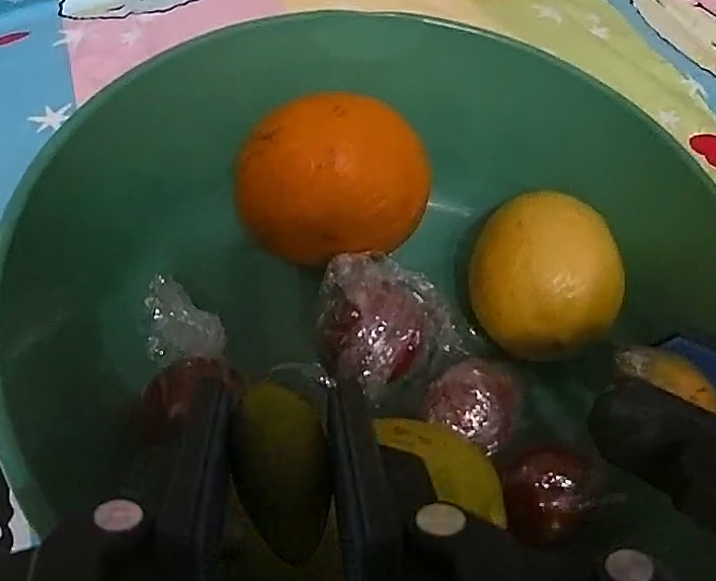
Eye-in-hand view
Operator: How far into the scene is the surface at x=316, y=415, counting from the camera?
Robot: 119 mm.
Operator: how far is it the surface at x=11, y=522 to the surface at x=573, y=12
Robot: 418 mm.
Operator: what depth is the surface at x=315, y=112 at
Robot: 187 mm.
Operator: Depth reading at the surface at x=573, y=12?
Robot: 372 mm.
Operator: Is the camera more than 85 mm away from the surface at x=346, y=333? (Y/N)
Robot: Y.
Operator: I want to know how far the surface at x=11, y=522 is from the camera.
Robot: 157 mm.
